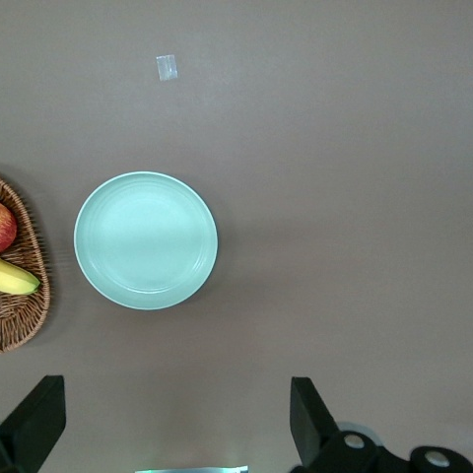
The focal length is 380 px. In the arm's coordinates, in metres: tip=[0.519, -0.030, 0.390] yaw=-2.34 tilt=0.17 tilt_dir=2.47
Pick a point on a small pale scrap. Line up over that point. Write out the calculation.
Small pale scrap: pixel (168, 67)
Where the gripper would land: (190, 213)
Gap right in the picture ≈ -0.023 m
Gap up in the picture ≈ 0.195 m
Picture right, in the arm's axes = (cos(yaw), sin(yaw)) = (cos(-2.34), sin(-2.34)) = (-0.696, -0.718)
Picture up, in the arm's axes = (-sin(yaw), cos(yaw)) = (0.718, -0.696)
Move = gap right × picture right + gap up × picture up = -0.023 × (-0.696, -0.718) + 0.195 × (0.718, -0.696) = (0.156, -0.119) m
Target = tip + move = (0.519, -0.030) + (0.156, -0.119) = (0.675, -0.149) m
Length of the move = √(0.156² + (-0.119)²) = 0.196 m
Already lined up (within 0.02 m)? 0.196 ≥ 0.02, so no
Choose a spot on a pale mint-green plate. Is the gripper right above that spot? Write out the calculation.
Pale mint-green plate: pixel (146, 239)
Where the gripper would land: (190, 213)
Gap right in the picture ≈ -0.064 m
Gap up in the picture ≈ -0.037 m
Picture right, in the arm's axes = (cos(yaw), sin(yaw)) = (cos(-2.34), sin(-2.34)) = (-0.696, -0.718)
Picture up, in the arm's axes = (-sin(yaw), cos(yaw)) = (0.718, -0.696)
Move = gap right × picture right + gap up × picture up = -0.064 × (-0.696, -0.718) + (-0.037) × (0.718, -0.696) = (0.018, 0.072) m
Target = tip + move = (0.519, -0.030) + (0.018, 0.072) = (0.537, 0.042) m
Length of the move = √(0.018² + 0.072²) = 0.074 m
Lined up (within 0.02 m)? 0.074 ≥ 0.02, so no
